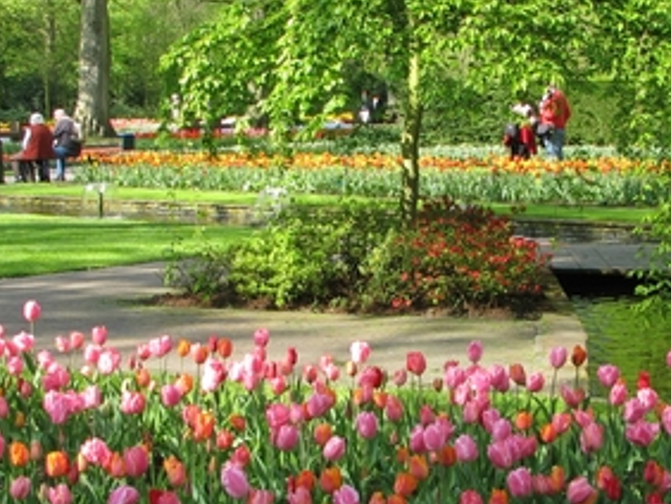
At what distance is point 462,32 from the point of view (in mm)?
8976

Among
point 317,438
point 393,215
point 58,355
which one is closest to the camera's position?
point 317,438

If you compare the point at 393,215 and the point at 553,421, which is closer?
the point at 553,421

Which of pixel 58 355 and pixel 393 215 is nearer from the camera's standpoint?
pixel 58 355

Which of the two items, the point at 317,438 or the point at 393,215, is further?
the point at 393,215

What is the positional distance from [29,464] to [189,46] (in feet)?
19.3

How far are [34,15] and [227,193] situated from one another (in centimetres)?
3653

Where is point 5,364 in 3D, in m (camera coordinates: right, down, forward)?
(-1.29, 0.44, 5.58)

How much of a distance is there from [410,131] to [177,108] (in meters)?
1.75

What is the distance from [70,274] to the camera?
12.3m

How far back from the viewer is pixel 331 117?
9.05 metres

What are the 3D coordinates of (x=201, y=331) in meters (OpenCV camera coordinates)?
(-0.83, 0.50, 8.81)

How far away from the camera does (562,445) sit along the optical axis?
444 centimetres

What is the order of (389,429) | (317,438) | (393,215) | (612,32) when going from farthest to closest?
(393,215)
(612,32)
(389,429)
(317,438)

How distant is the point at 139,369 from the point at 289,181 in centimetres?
634

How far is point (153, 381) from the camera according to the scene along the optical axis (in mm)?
5990

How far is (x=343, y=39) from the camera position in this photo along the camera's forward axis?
8739 mm

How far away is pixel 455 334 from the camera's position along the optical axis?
863cm

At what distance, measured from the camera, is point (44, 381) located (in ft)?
16.5

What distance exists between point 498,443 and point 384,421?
4.45 feet

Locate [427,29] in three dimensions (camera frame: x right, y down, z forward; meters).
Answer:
(0.60, -1.45, 9.23)

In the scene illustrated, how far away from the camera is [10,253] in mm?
13956

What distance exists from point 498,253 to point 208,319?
211 centimetres
